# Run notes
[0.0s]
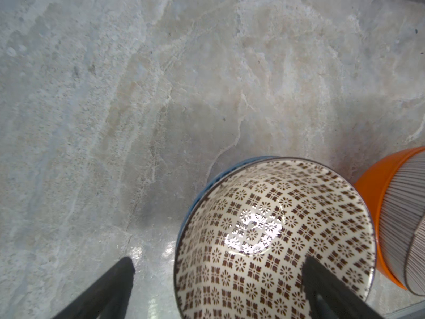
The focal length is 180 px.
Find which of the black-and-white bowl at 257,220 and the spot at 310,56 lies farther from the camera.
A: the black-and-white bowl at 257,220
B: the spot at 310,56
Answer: B
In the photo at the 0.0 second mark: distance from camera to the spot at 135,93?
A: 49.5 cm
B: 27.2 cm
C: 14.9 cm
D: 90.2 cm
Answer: C
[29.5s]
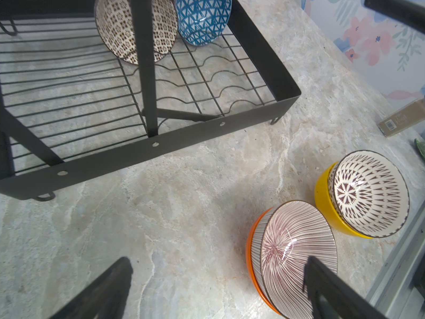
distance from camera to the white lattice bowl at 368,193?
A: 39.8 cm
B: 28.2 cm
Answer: B
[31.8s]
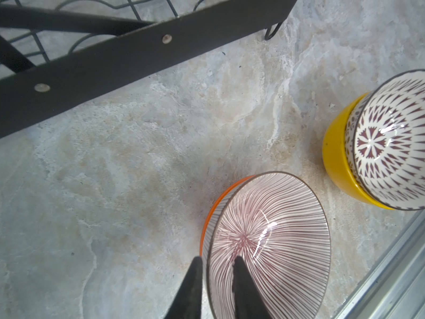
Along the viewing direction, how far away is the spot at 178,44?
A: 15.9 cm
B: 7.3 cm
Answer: A
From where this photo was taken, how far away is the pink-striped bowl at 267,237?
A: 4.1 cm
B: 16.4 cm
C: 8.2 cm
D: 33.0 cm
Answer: B
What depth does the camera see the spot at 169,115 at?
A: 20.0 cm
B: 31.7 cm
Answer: A
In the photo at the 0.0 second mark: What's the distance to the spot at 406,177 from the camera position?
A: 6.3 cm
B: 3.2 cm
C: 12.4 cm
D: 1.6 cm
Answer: C
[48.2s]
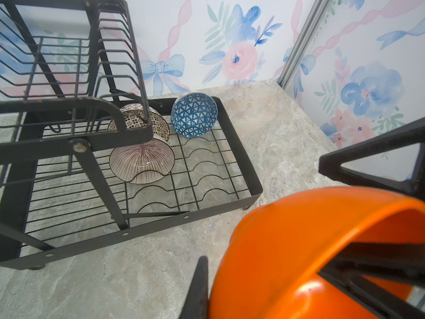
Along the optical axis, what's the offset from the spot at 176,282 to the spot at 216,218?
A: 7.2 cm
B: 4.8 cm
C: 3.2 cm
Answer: A
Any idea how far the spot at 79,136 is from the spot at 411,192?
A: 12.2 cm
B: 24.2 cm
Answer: B
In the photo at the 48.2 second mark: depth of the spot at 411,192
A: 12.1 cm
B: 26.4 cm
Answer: A
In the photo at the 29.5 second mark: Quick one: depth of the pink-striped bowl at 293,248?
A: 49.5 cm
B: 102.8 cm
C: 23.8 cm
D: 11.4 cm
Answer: C
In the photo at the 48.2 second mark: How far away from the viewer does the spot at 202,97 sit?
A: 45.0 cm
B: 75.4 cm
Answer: A
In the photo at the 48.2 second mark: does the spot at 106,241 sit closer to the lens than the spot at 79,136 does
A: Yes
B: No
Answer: B
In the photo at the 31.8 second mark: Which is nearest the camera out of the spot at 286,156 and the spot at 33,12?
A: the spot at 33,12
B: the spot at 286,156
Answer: A
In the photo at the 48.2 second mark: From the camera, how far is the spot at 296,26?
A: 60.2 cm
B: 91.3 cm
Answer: A
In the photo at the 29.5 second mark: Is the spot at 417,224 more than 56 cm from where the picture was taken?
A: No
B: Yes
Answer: A
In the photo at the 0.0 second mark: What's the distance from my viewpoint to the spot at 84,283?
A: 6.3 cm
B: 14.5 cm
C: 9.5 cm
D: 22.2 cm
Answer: B
